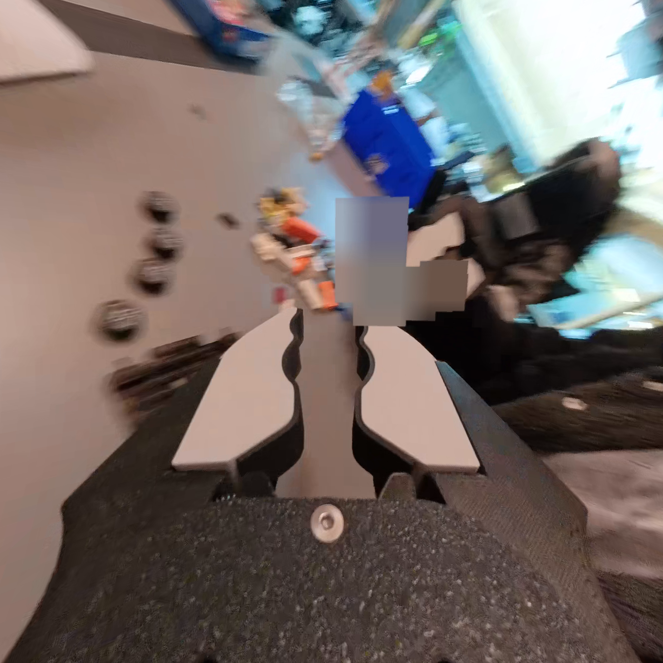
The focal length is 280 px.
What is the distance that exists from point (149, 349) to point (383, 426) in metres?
0.16

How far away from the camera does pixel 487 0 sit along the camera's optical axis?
4118 millimetres

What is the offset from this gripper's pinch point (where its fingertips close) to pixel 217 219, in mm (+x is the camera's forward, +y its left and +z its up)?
(111, 103, 93)

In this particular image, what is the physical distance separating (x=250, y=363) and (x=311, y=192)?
390mm

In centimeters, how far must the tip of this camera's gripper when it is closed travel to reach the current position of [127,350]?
11.8

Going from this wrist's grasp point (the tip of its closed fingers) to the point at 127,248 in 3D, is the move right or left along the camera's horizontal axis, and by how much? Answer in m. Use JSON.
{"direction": "left", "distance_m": 0.135}

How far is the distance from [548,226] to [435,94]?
244.32 inches

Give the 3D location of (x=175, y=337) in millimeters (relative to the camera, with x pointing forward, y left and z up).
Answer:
(182, 102, -4)

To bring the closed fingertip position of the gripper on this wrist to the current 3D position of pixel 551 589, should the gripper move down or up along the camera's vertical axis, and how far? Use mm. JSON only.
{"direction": "down", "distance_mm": 50}

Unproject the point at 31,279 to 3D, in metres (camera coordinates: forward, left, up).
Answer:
(0.142, 0.153, 0.027)

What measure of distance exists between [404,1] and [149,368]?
1220 millimetres

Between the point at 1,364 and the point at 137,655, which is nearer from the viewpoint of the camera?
the point at 137,655

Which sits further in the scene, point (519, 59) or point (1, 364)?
point (519, 59)

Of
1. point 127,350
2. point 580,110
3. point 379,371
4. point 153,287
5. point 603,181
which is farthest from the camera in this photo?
point 580,110

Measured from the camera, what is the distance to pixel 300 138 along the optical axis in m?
0.48

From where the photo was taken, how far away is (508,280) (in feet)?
1.14

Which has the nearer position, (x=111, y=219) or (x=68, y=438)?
(x=68, y=438)

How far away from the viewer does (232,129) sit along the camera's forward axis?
33.9cm

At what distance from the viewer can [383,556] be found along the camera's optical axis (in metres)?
0.04

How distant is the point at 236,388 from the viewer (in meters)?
0.08

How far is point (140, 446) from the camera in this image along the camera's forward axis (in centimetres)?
6.5

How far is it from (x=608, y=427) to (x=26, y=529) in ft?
1.45

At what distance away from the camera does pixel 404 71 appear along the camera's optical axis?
4.55 m

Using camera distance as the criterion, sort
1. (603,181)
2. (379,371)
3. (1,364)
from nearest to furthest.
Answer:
1. (379,371)
2. (1,364)
3. (603,181)

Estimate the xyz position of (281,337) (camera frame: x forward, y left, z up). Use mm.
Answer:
(104, 19, -2)

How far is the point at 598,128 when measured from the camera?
4097 mm

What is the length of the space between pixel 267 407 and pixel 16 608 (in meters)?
0.12
